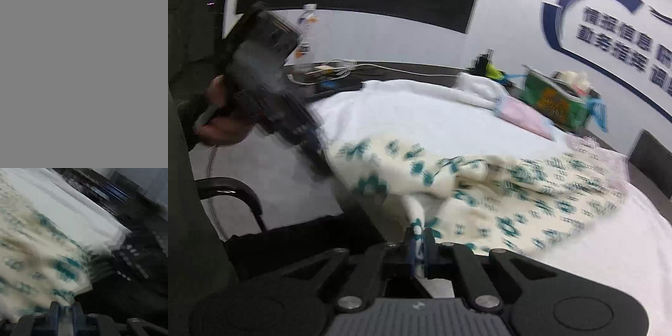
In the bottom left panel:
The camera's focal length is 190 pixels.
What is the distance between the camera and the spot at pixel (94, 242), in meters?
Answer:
0.490 m
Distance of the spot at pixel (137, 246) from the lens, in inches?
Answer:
10.7 in
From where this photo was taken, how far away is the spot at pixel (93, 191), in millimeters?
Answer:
1222 mm
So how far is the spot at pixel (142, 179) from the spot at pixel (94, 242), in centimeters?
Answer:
417.9 cm
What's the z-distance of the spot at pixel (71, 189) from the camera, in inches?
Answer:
34.2 in
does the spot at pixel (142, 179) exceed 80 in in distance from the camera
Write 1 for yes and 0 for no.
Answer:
1
